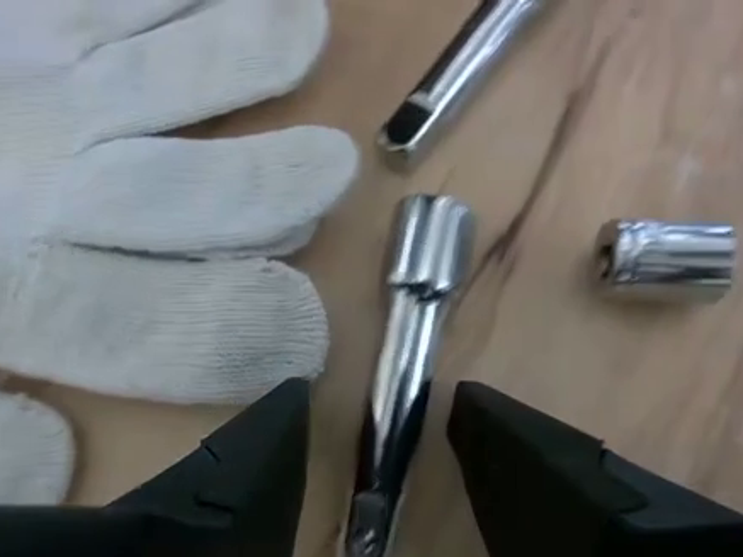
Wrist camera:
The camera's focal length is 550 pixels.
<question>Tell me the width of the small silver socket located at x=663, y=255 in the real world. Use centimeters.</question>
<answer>1.4</answer>
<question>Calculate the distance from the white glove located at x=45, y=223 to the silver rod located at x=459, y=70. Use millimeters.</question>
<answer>87</answer>
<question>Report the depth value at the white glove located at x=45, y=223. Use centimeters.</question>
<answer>10.6</answer>
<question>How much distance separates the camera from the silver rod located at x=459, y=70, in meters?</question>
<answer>0.110</answer>
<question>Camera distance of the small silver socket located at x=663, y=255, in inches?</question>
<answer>3.7</answer>
